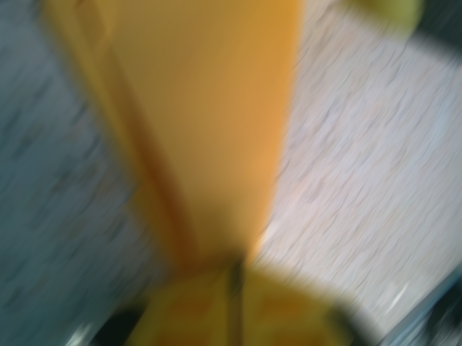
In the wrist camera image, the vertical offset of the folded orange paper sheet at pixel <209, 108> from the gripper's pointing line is 0.06 m up.
